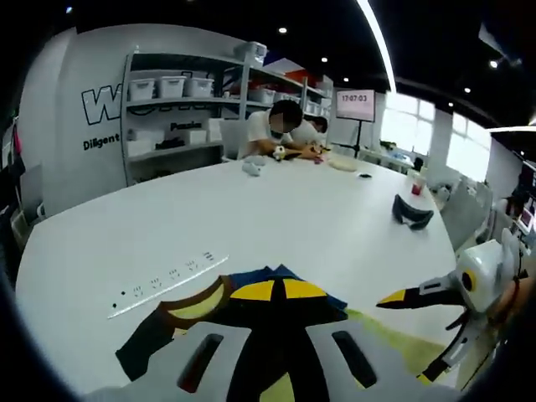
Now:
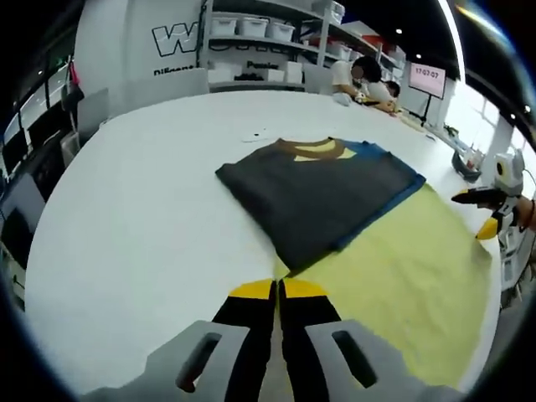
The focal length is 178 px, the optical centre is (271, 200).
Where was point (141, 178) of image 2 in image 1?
out of view
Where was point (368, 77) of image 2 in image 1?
[288, 123]
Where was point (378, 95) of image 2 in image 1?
[303, 139]
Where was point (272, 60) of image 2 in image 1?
[195, 118]
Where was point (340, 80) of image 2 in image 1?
[257, 136]
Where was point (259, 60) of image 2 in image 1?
[182, 120]
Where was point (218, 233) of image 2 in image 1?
out of view
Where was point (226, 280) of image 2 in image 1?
out of view
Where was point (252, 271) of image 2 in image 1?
out of view
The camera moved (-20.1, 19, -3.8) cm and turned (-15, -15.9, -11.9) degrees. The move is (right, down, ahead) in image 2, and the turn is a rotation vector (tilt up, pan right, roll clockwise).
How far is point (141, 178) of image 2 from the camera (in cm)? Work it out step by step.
Same point in image 1: out of view, so can't triangulate
Depth ≈ 19.9 cm
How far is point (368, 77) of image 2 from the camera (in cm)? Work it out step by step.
Same point in image 1: (288, 123)
Lens distortion: too large to triangulate
Depth ≈ 103.6 cm
